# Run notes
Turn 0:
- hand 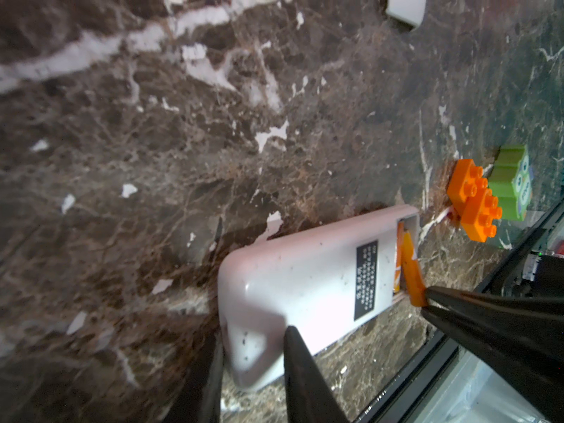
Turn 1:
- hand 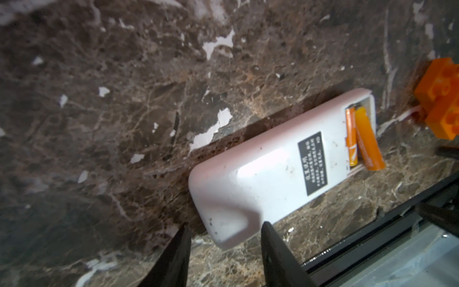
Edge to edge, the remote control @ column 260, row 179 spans 0.05m.
